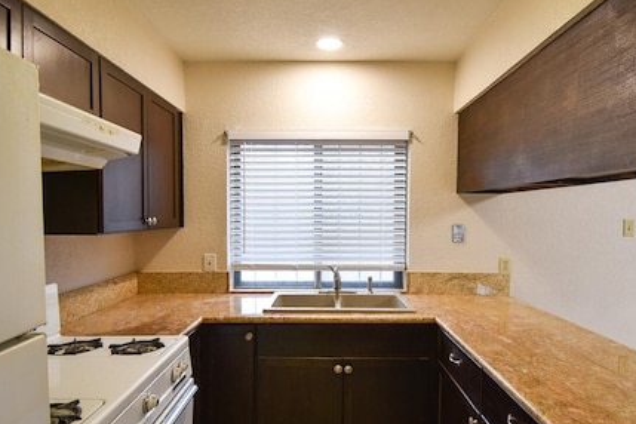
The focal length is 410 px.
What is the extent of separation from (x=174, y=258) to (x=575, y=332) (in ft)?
7.61

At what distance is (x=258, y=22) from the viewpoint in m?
2.19

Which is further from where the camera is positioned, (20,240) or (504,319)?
(504,319)

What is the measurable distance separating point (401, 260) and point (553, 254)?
38.5 inches

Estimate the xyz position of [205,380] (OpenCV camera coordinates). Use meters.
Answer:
(-0.58, 0.87, 2.07)

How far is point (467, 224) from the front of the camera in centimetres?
269

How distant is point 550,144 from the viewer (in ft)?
5.13

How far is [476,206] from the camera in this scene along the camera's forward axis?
8.84ft

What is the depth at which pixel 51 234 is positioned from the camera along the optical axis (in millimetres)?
1725

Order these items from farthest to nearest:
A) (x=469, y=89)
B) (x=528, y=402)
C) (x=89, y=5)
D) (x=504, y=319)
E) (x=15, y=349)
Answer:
(x=469, y=89) > (x=504, y=319) > (x=89, y=5) > (x=528, y=402) > (x=15, y=349)

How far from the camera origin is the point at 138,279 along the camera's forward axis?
2.68 meters

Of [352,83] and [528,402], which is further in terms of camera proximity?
[352,83]

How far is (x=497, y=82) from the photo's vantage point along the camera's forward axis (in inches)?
81.5

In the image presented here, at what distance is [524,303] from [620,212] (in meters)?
0.82

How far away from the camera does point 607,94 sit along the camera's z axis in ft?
4.07

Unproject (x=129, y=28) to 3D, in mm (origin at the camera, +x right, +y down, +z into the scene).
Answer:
(-908, -877, 2022)

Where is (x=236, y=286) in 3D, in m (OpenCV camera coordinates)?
(-0.56, 0.52, 2.77)

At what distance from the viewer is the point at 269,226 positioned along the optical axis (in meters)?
2.76

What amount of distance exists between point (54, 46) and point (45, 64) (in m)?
0.09

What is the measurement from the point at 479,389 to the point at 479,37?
1.81 m

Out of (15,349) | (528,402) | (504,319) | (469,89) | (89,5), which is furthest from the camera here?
(469,89)

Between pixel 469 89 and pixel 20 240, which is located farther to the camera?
pixel 469 89

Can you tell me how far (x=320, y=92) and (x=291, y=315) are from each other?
4.73 ft
